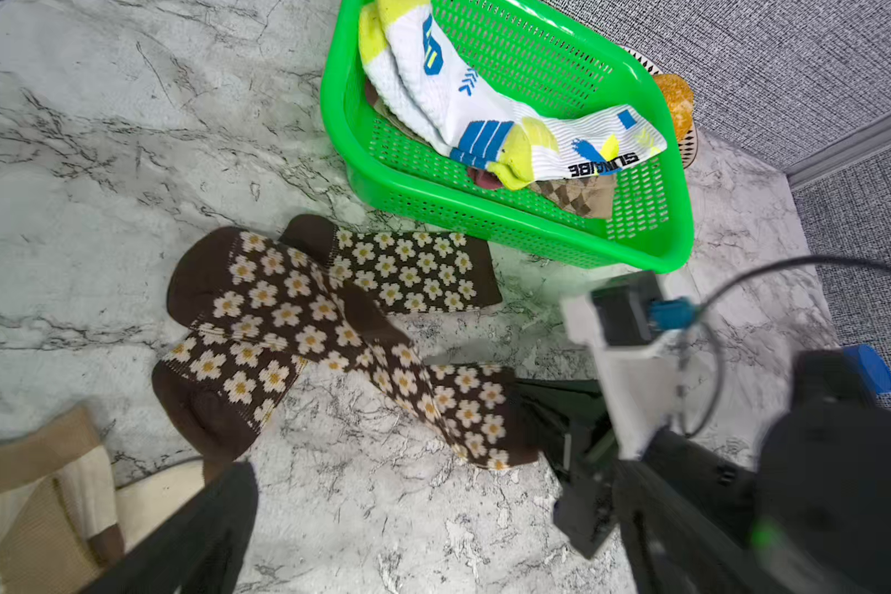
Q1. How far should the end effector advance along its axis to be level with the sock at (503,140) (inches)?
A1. Projected onto the approach axis, the distance from the fingertips to the sock at (503,140) comes to 12.1 in.

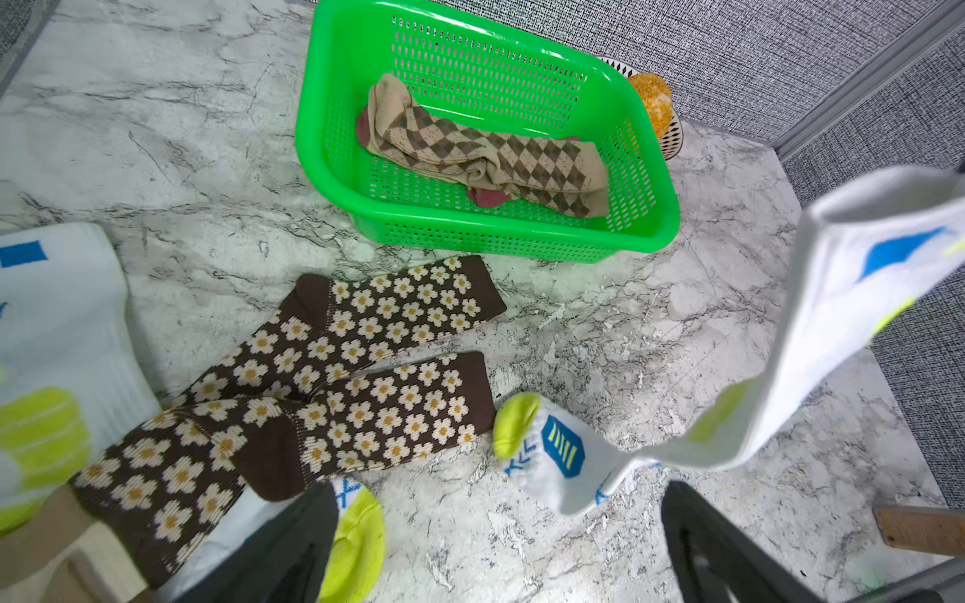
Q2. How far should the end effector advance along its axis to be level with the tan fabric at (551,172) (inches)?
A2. Projected onto the approach axis, the distance from the fingertips to the tan fabric at (551,172) comes to 15.0 in.

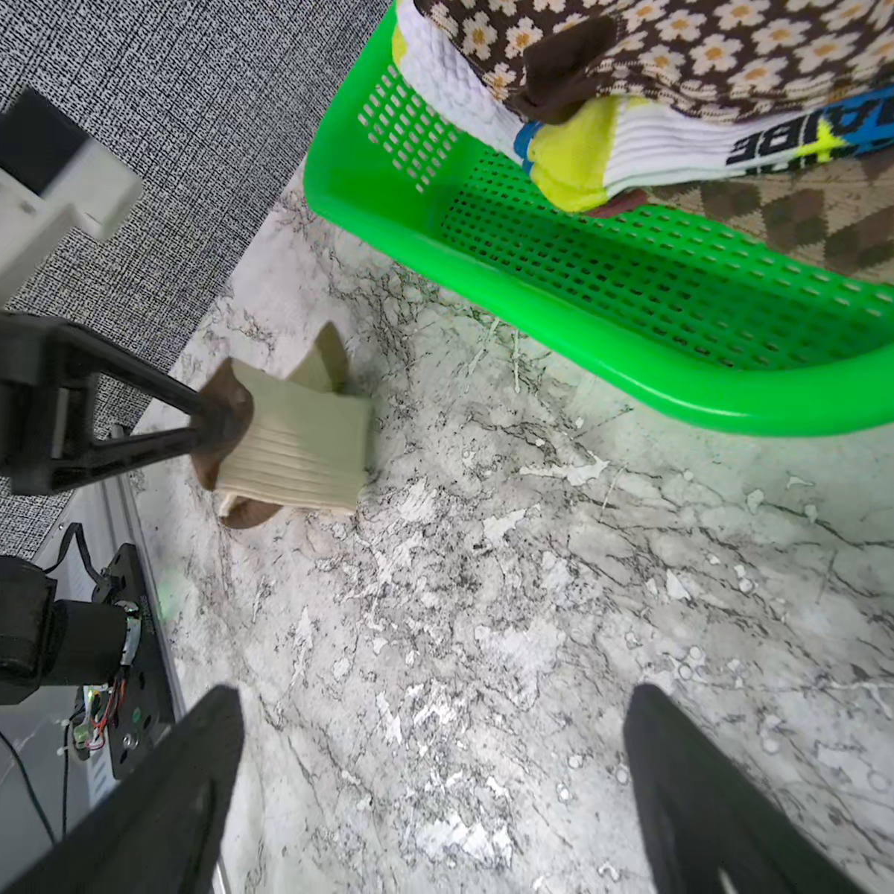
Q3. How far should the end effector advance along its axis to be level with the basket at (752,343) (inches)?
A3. Projected onto the approach axis, the distance from the fingertips to the basket at (752,343) comes to 6.3 in.

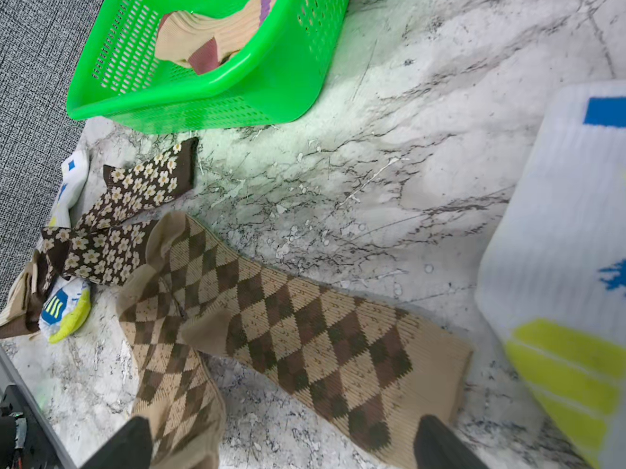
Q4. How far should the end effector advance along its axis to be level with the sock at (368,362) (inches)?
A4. Projected onto the approach axis, the distance from the fingertips to the sock at (368,362) comes to 3.4 in.

